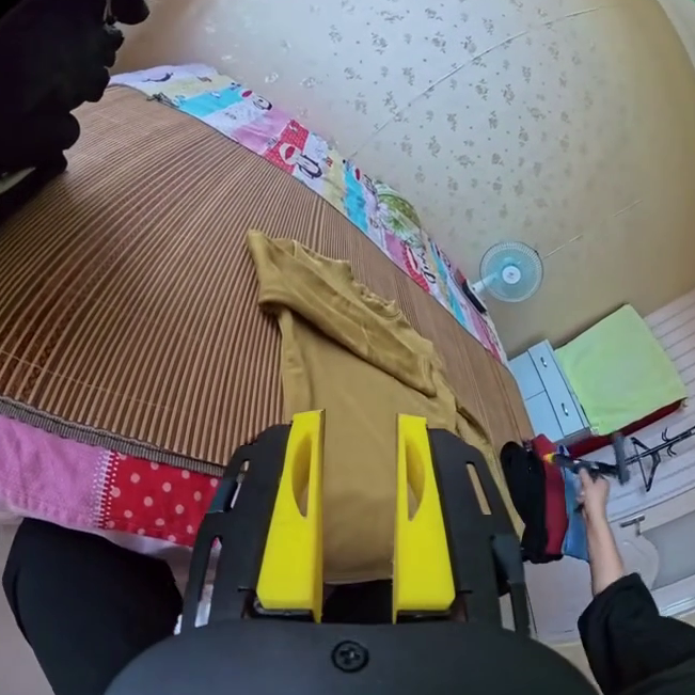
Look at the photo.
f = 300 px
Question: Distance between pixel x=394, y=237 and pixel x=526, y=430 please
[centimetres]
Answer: Looks like 93.6 centimetres.

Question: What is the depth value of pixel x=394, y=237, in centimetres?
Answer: It's about 116.0 centimetres away.

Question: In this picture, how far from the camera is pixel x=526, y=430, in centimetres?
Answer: Pixel x=526, y=430 sits about 106.4 centimetres away.

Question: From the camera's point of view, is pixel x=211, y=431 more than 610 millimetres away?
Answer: no

